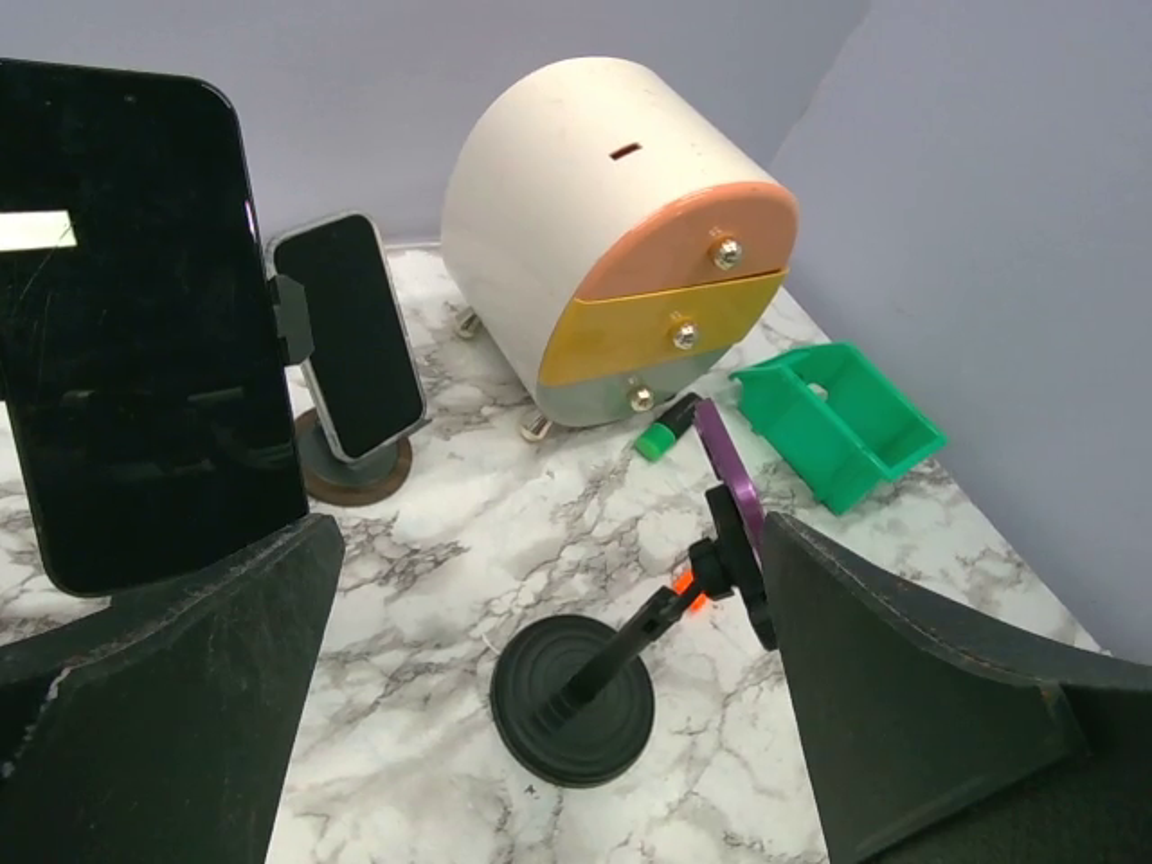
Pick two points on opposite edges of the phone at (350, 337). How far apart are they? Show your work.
Real span ≈ 14.6 cm
Endpoints: (318, 225), (383, 447)
Span in the image = √((383 − 318)² + (447 − 225)²) = 231 px
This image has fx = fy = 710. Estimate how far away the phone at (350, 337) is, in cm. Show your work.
Distance = focal length × real span / span in the image = 710 × 14.6 / 231 = 44.9 cm
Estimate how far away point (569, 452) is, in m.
0.610
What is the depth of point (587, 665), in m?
0.440
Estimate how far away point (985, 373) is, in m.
0.763
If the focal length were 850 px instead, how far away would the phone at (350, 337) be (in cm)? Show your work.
Distance = focal length × real span / span in the image = 850 × 14.6 / 231 = 53.7 cm
